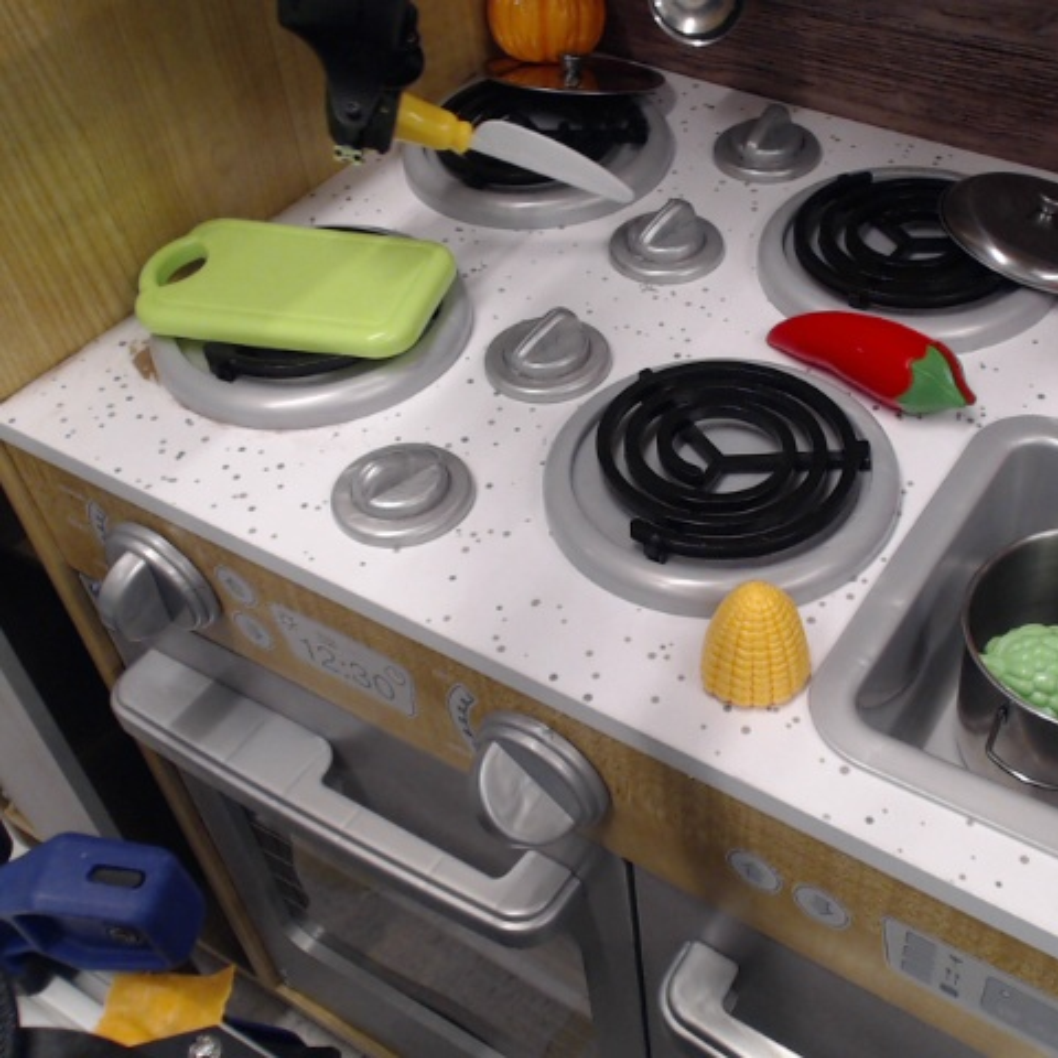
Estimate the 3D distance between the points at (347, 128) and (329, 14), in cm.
4.3
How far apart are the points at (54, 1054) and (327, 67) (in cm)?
39.2
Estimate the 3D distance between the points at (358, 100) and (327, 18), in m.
0.033
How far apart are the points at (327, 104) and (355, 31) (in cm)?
3.7
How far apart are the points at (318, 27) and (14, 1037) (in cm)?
40.1
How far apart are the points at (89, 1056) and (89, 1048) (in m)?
0.002
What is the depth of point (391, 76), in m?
0.595
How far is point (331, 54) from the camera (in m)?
0.531
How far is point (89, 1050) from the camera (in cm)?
26.0
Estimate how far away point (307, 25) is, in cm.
52.9
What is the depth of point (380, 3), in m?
0.513
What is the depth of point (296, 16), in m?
0.525
